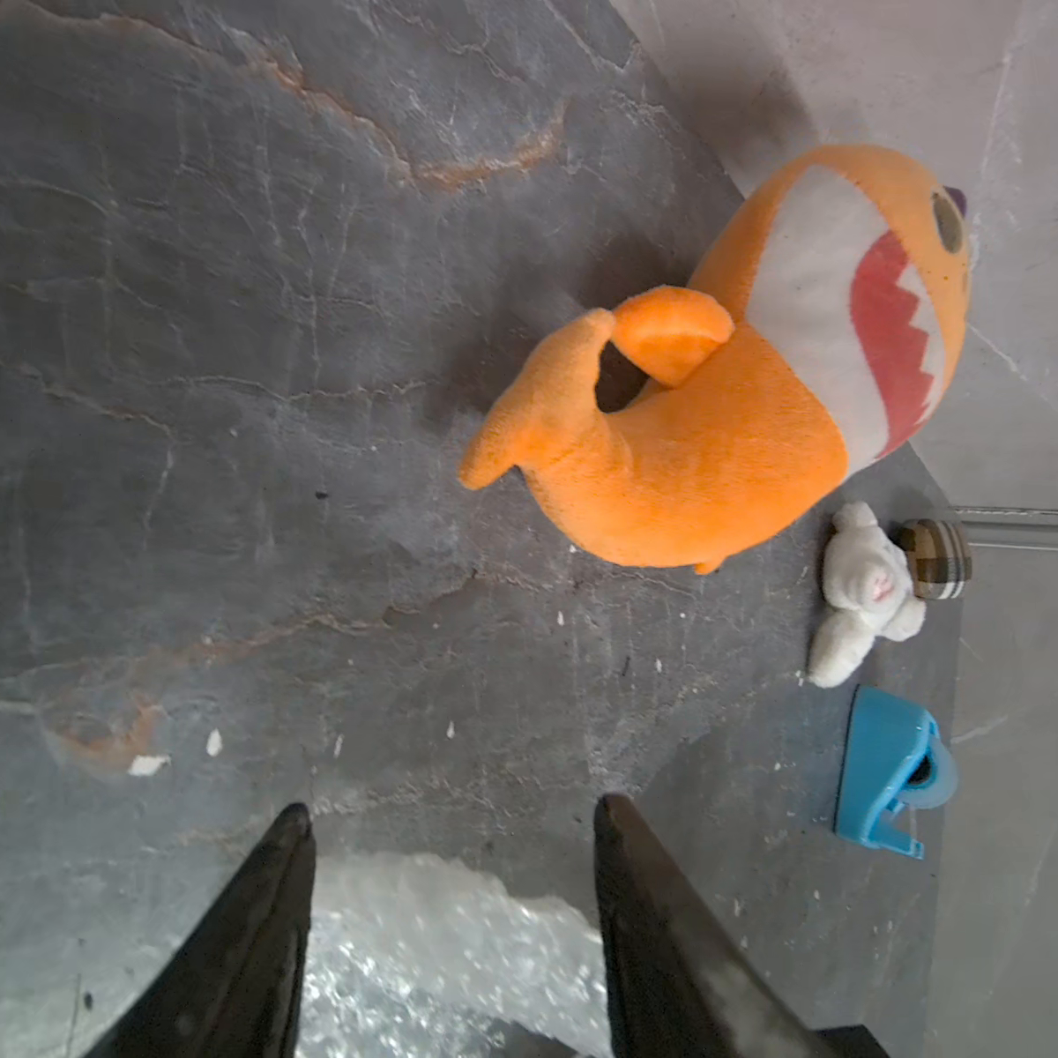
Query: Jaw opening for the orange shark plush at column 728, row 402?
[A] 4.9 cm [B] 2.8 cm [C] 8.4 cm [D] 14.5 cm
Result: C
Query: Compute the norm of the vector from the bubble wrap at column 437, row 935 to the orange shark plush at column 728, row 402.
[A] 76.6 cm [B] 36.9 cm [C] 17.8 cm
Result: C
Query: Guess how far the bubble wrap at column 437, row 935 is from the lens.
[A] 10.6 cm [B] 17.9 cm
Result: B
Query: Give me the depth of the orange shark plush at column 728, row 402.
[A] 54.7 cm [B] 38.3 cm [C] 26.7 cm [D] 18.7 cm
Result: D
